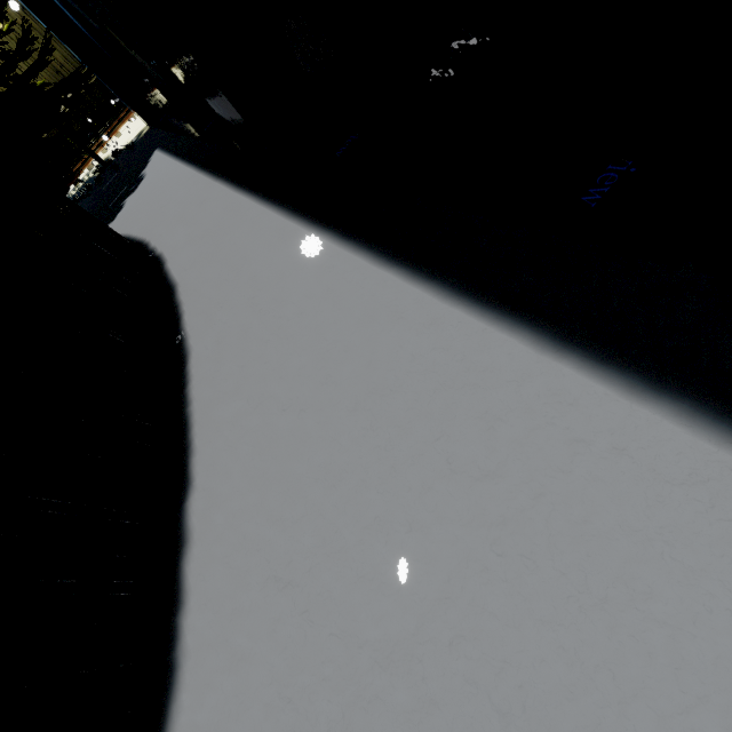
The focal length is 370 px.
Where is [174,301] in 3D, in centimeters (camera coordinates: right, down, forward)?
(-214, -72, 410)

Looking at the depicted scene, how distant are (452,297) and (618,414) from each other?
1004 millimetres

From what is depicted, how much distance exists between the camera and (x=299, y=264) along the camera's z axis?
3078 mm

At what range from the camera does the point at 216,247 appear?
13.7ft

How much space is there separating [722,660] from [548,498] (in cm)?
57

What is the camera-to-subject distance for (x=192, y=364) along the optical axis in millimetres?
3242

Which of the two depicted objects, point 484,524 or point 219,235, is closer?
point 484,524

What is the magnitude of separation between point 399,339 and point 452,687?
5.05 ft

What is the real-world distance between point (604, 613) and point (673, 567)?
25 cm

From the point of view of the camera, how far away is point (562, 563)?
1.28m

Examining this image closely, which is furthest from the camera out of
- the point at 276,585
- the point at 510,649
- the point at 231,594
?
the point at 231,594

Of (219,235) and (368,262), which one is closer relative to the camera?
(368,262)

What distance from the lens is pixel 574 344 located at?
1601 millimetres

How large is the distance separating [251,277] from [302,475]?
212 centimetres

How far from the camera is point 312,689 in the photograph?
1.52 metres

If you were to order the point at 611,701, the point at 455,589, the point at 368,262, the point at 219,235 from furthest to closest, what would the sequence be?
the point at 219,235
the point at 368,262
the point at 455,589
the point at 611,701

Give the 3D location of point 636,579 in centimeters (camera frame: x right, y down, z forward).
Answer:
(86, 68, 117)

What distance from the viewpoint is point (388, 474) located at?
1.77 meters

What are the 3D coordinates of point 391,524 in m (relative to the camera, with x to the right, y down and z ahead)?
(0.12, 0.71, 1.65)

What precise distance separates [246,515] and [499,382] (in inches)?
62.8

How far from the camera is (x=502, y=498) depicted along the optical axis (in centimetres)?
147

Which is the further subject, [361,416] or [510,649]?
[361,416]

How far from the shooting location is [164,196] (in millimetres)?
6504
